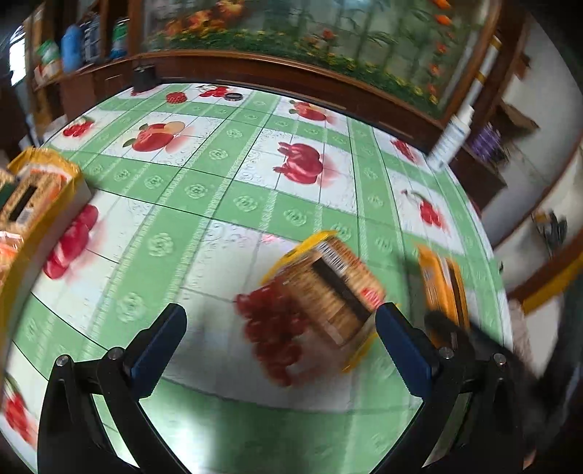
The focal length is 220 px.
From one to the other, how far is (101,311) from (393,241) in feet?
0.945

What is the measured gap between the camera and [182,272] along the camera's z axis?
6.33 inches

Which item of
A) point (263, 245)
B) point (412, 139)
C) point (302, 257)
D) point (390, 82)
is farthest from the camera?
point (412, 139)

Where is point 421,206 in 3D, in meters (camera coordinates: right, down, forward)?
(0.212, -0.048, 0.288)

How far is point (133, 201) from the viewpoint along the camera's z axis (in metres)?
0.187

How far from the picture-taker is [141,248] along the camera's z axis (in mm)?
163

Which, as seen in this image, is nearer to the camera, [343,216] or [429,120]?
[343,216]

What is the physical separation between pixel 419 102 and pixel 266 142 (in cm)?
112.3

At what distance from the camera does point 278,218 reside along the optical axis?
8.33 inches

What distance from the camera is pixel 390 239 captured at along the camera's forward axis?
0.758ft

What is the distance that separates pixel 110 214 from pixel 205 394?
18.0 centimetres

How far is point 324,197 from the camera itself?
246 millimetres

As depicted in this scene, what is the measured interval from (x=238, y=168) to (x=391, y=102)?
3.510 ft

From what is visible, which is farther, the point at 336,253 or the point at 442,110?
the point at 442,110

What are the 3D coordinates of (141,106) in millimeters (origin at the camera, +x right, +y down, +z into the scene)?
(-258, -246, 305)

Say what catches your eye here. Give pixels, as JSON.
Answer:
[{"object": "yellow box", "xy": [48, 167]}]

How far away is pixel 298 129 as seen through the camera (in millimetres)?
328

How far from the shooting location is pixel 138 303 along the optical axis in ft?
0.452
